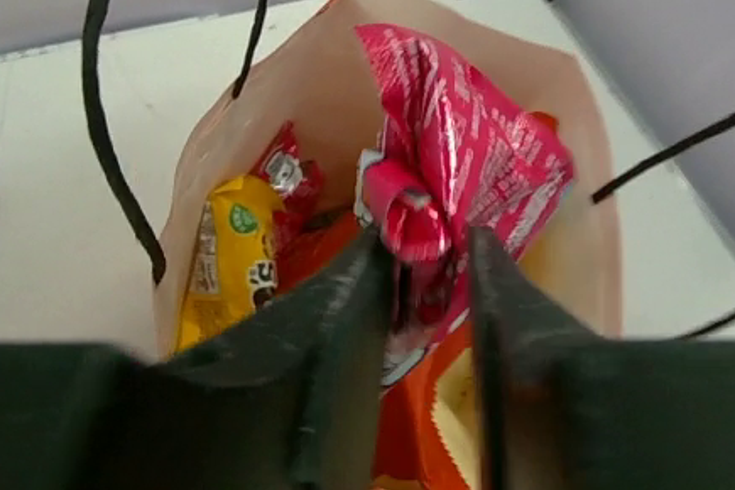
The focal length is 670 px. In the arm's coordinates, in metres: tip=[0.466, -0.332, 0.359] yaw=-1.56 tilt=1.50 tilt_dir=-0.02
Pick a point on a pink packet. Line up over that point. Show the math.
Pink packet: at (462, 146)
Spot straight below the gripper: (428, 239)
Error right in the picture ≈ 0.000 m
Error up in the picture ≈ 0.014 m
Picture right, in the arm's axes = (cos(yaw), sin(yaw)) = (cos(-1.56), sin(-1.56)) = (0.011, -1.000)
Picture up, in the arm's axes = (-sin(yaw), cos(yaw)) = (1.000, 0.011)
Move = error right × picture right + error up × picture up = 0.000 × (0.011, -1.000) + 0.014 × (1.000, 0.011) = (0.014, 0.000) m
New position = tip + move = (0.466, -0.332) + (0.014, 0.000) = (0.480, -0.332) m
Length of the move = √(0.014² + 0.000²) = 0.014 m
Lined up already (within 0.02 m)? 0.014 < 0.02, so yes
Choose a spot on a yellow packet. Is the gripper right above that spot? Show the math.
Yellow packet: at (235, 247)
Spot straight below the gripper: (428, 239)
Error right in the picture ≈ -0.031 m
Error up in the picture ≈ 0.062 m
Picture right, in the arm's axes = (cos(yaw), sin(yaw)) = (cos(-1.56), sin(-1.56)) = (0.011, -1.000)
Picture up, in the arm's axes = (-sin(yaw), cos(yaw)) = (1.000, 0.011)
Move = error right × picture right + error up × picture up = -0.031 × (0.011, -1.000) + 0.062 × (1.000, 0.011) = (0.062, 0.032) m
New position = tip + move = (0.466, -0.332) + (0.062, 0.032) = (0.528, -0.300) m
Length of the move = √(0.062² + 0.032²) = 0.070 m
Lined up (within 0.02 m)? 0.070 ≥ 0.02, so no
